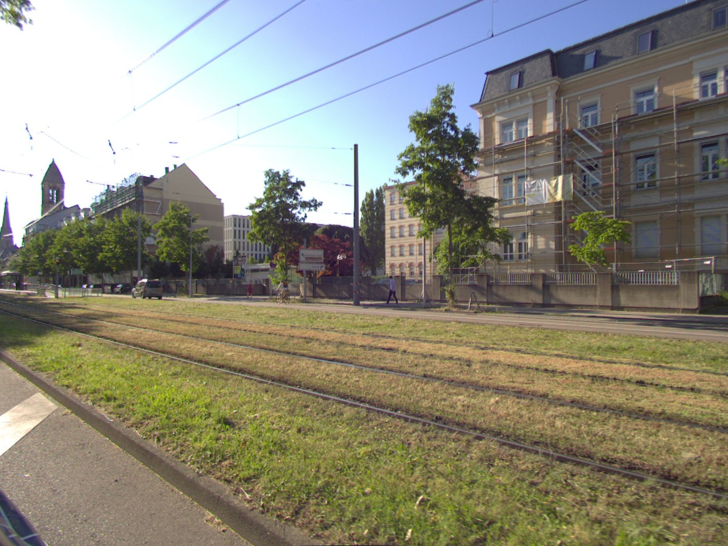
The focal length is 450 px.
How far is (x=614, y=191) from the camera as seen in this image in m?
30.7

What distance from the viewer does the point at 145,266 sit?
213 feet

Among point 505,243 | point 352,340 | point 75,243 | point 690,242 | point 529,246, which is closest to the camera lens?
point 352,340

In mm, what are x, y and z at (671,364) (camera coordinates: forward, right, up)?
(6992, 4643, -1350)

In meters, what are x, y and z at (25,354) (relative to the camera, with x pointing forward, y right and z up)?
(8.04, -6.12, -1.43)

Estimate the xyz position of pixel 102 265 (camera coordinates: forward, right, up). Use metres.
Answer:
(73.46, -43.00, 1.23)

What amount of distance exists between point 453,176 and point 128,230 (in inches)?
2076

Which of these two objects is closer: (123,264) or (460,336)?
(460,336)

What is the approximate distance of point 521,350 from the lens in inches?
331

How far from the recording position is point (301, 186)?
35.6m

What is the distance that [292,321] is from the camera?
52.9ft

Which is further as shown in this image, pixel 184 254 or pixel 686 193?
pixel 184 254

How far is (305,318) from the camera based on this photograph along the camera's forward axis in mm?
17165

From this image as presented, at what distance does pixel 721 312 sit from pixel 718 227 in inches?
328

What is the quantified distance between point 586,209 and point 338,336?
27.3 m

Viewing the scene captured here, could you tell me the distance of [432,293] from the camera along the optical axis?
30163 mm

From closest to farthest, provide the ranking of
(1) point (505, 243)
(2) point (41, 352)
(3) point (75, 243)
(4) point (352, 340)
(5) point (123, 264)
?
(2) point (41, 352), (4) point (352, 340), (1) point (505, 243), (5) point (123, 264), (3) point (75, 243)

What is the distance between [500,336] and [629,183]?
23758 mm

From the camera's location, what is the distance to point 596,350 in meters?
8.72

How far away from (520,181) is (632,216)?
8.23 meters

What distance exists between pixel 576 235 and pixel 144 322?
94.0 feet

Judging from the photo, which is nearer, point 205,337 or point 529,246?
point 205,337

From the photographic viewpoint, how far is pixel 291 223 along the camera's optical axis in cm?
3619
